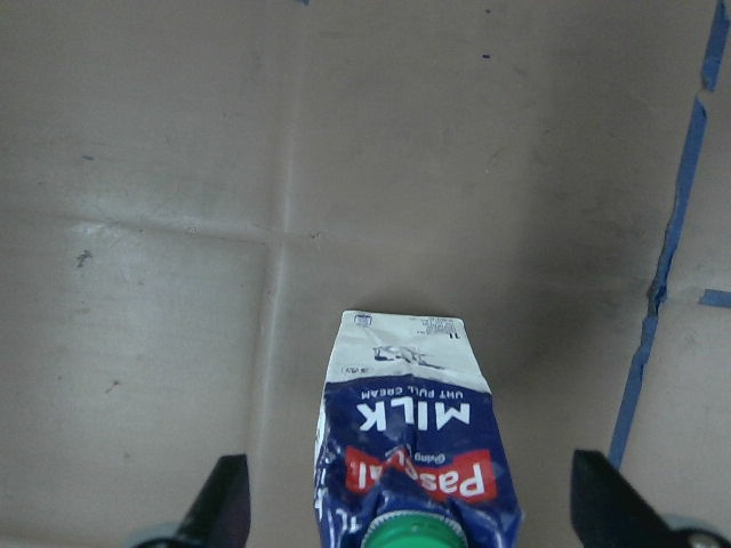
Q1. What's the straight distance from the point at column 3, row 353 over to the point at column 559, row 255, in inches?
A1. Around 14.0 in

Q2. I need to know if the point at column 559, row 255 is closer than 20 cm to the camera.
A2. No

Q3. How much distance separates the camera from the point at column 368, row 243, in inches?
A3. Around 12.7 in

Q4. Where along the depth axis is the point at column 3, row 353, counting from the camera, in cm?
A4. Around 34.1 cm

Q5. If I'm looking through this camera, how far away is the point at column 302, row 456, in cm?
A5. Around 35.1 cm

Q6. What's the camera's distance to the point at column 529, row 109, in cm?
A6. Around 30.6 cm

